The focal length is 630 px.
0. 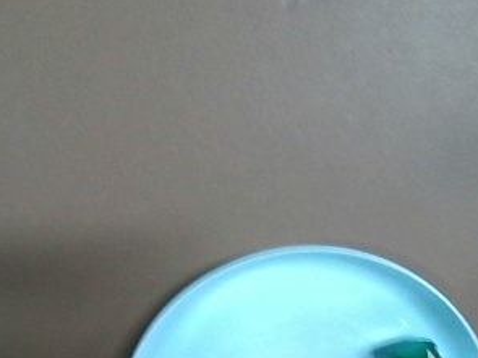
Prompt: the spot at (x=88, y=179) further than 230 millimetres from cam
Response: yes

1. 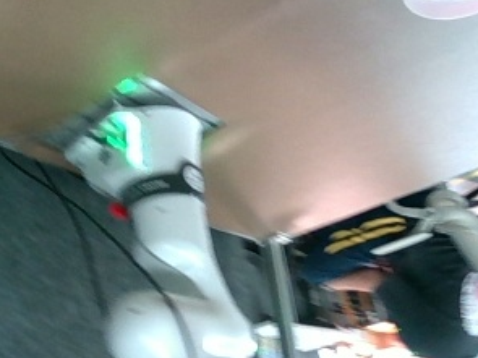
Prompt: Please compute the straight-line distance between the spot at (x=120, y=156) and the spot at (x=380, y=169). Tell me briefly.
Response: Estimated: 626 millimetres.

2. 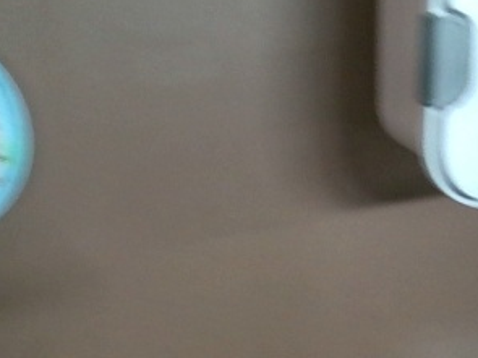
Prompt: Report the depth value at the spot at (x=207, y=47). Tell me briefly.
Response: The spot at (x=207, y=47) sits about 570 millimetres away.

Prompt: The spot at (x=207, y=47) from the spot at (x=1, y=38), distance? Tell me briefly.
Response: I'd say 172 millimetres.

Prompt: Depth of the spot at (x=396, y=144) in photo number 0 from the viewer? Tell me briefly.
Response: Estimated at 301 millimetres.

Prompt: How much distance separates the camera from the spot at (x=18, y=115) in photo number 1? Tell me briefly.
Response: It's about 951 millimetres away.

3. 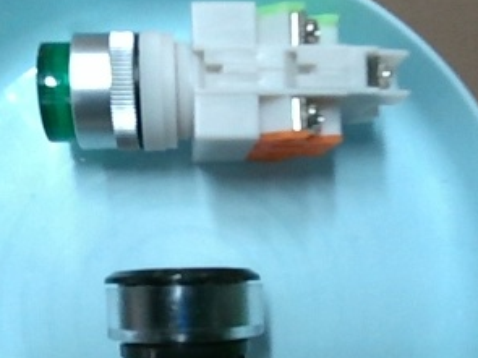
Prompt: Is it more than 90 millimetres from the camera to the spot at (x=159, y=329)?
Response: yes

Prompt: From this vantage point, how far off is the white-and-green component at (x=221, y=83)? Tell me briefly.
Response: Close to 140 millimetres.

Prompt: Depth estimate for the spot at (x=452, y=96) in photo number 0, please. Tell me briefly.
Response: I'd say 299 millimetres.

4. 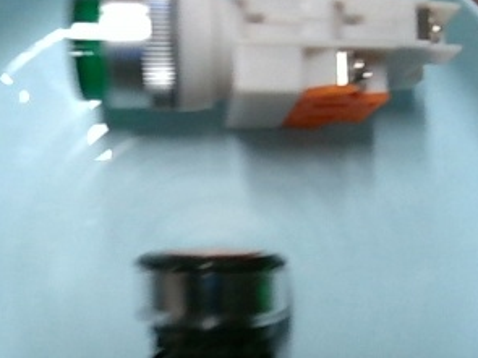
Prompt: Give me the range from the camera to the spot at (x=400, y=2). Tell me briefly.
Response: It's 136 millimetres away.

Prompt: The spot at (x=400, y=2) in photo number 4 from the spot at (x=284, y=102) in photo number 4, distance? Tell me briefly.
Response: About 31 millimetres apart.

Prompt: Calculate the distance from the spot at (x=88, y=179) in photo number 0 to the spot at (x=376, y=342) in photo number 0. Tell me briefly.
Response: Around 161 millimetres.

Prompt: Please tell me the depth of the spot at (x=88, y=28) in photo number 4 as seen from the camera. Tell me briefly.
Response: Roughly 138 millimetres from the viewpoint.

